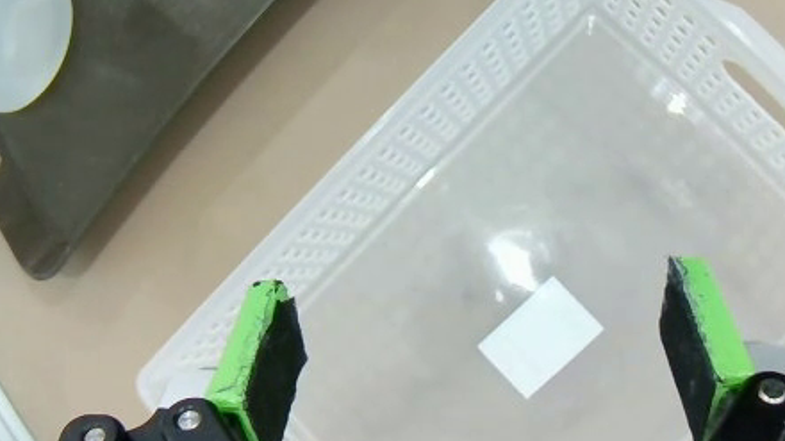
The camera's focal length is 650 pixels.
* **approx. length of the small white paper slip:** 0.051 meters
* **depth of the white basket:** 0.309 meters
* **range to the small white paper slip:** 0.299 meters
